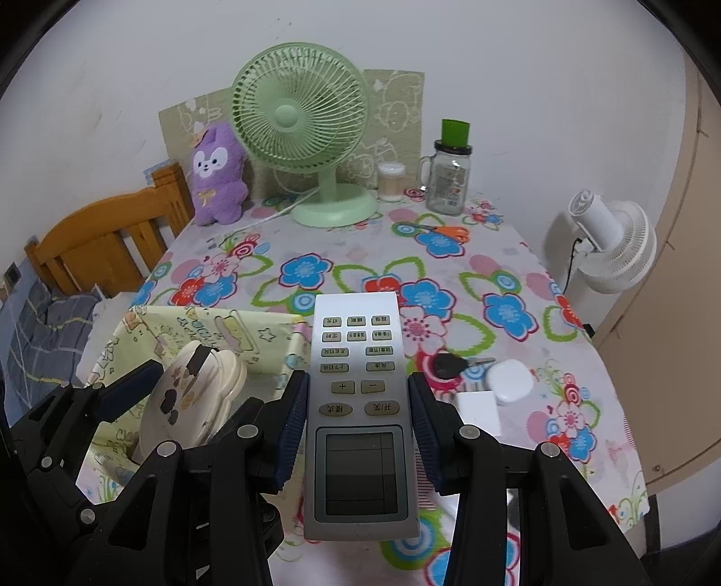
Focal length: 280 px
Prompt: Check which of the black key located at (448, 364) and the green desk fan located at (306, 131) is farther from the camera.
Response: The green desk fan.

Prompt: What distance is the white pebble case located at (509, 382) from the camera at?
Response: 239 mm.

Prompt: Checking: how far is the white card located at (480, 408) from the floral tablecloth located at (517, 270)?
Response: 268 mm.

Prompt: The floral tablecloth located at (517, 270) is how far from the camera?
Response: 387 mm.

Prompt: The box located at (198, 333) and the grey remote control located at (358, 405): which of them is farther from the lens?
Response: The box.

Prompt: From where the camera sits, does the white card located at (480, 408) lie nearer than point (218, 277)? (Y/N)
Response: Y.

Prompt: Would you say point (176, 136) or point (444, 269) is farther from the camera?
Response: Point (176, 136).

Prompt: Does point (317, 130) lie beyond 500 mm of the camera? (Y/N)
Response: N.

